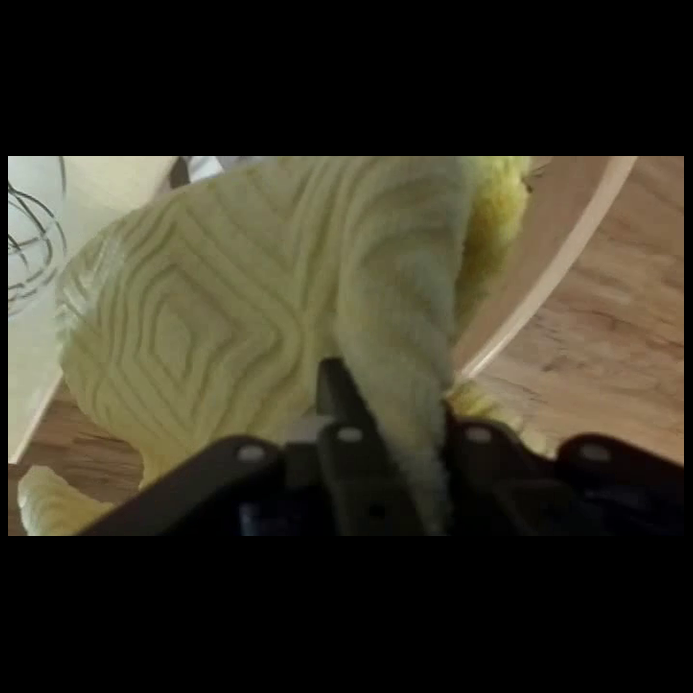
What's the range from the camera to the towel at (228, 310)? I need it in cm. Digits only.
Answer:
17.7
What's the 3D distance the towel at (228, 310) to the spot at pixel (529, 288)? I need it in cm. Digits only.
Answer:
49.6
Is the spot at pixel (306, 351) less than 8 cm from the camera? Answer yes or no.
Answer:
No
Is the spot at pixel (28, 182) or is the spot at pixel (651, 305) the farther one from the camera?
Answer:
spot at pixel (651, 305)
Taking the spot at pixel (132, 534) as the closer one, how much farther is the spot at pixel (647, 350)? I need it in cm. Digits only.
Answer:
214.1
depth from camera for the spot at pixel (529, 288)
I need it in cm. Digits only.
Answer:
63.5
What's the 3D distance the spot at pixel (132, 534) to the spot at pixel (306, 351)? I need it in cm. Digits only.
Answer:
7.8
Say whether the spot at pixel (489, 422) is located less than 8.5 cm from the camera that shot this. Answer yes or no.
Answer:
No
